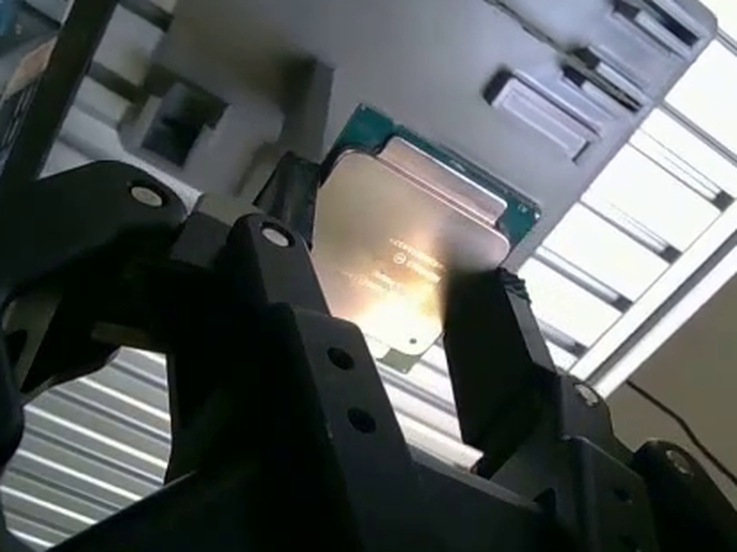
Along the camera's viewing axis, the cpu at (408, 253) is 14 cm out.
The estimated depth of the spot at (79, 9) from the camera is 31 cm.
In this image, the depth of the spot at (326, 339) is roughly 9 cm.
In this image, the depth of the spot at (250, 284) is roughly 10 cm.
In camera coordinates, the spot at (513, 56) has a depth of 33 cm.
Comparing the spot at (299, 32) and the spot at (161, 499), the smaller distance from the camera belongs to the spot at (161, 499).
From the lens, the spot at (684, 13) is about 30 cm away.
